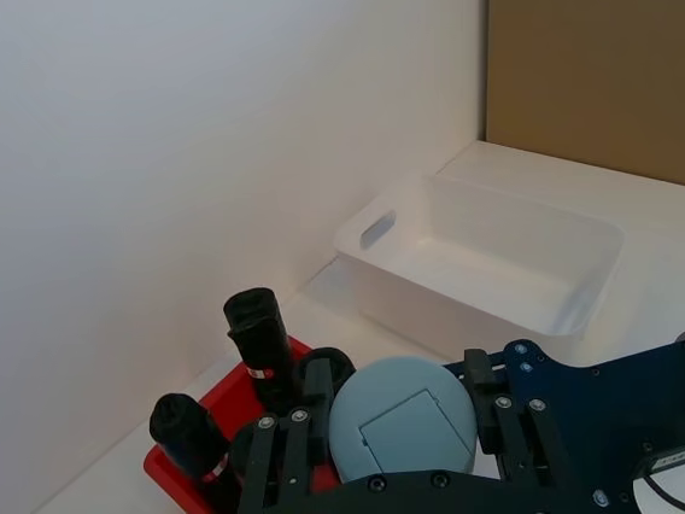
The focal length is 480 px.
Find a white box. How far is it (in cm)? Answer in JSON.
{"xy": [462, 266], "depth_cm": 67.5}
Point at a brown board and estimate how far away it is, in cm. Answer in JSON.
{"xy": [625, 38], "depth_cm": 73.5}
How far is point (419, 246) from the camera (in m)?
0.714
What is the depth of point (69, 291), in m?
0.423
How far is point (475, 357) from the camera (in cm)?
18.0
